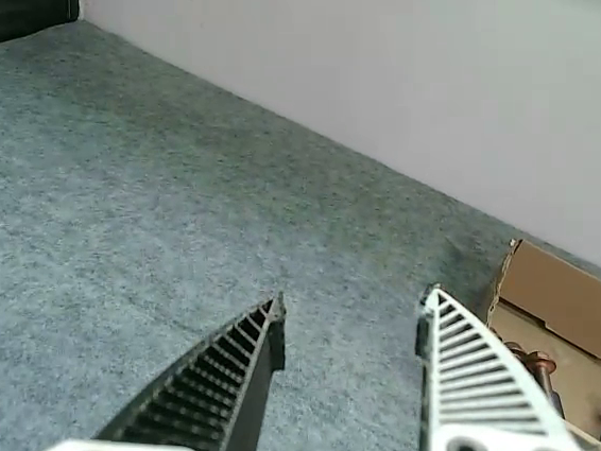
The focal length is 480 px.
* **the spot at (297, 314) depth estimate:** 327 millimetres.
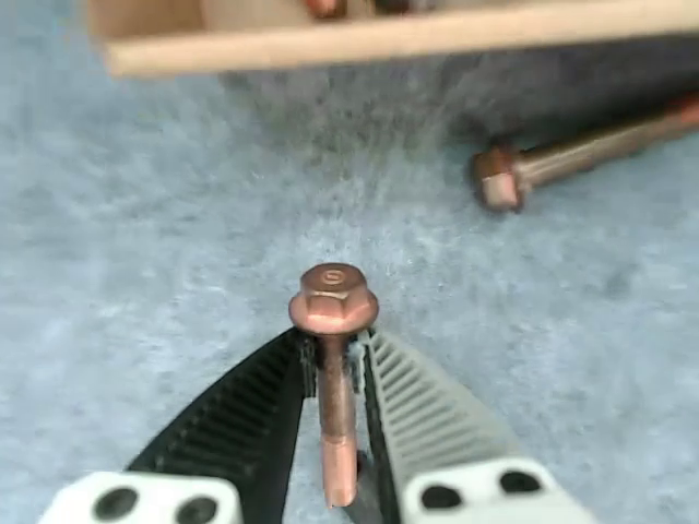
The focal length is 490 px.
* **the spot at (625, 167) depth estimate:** 132 millimetres.
